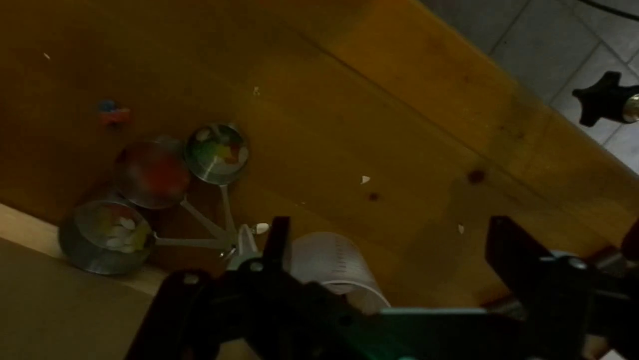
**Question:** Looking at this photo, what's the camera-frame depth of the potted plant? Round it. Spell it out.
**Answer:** Not visible.

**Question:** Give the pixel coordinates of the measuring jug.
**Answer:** column 327, row 257

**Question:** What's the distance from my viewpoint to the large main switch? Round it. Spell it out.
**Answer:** Not found.

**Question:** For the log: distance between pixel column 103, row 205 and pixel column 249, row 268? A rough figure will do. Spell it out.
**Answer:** Three hundred nine millimetres.

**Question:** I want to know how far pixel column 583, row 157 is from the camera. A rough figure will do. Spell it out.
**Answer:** Four hundred twenty-seven millimetres.

